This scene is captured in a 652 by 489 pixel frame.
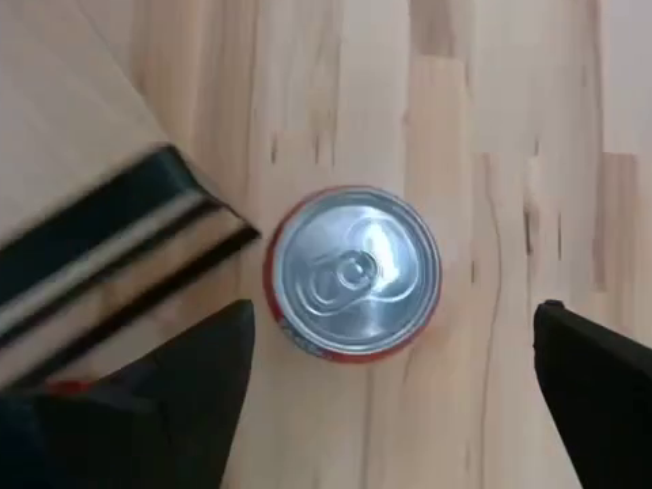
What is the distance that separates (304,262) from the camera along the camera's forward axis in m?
0.137

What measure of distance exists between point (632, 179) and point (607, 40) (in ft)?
0.313

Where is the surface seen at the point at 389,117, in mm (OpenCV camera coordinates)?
(39, -78, 269)

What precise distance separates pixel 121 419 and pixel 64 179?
0.266 feet

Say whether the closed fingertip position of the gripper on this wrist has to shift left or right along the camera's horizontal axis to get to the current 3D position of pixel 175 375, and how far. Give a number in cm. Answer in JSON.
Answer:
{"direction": "left", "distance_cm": 4.0}

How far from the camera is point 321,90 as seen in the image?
271mm

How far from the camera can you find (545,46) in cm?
27.6

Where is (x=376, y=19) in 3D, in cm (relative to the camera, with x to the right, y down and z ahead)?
(3.3, -14.5, 28.1)

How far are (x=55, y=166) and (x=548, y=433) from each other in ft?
0.869

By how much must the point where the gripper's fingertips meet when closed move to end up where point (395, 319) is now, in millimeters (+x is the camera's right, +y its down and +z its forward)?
(4, 4, 28)

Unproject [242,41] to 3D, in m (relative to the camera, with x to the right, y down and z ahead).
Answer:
(-0.052, -0.127, 0.277)

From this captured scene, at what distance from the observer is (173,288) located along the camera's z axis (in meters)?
0.251

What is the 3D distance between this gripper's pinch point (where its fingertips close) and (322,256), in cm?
3.8

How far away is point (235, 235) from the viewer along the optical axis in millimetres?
256

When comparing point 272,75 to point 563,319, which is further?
point 272,75

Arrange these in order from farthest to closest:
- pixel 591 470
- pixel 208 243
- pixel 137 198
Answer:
pixel 208 243, pixel 137 198, pixel 591 470

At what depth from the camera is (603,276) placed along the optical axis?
25.2 cm

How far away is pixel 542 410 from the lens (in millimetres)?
242

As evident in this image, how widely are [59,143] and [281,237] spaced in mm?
64

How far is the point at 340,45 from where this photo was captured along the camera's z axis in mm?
277

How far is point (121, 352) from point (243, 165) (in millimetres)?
125

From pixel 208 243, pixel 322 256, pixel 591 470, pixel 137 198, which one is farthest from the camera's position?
pixel 208 243

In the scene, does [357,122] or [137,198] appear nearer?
[137,198]

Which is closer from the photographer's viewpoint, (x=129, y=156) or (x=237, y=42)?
(x=129, y=156)

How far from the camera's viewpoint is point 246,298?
0.817 feet

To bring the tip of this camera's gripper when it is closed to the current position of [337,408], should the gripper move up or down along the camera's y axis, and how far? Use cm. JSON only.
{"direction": "down", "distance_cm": 7.1}

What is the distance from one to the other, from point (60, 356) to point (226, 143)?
0.151 meters
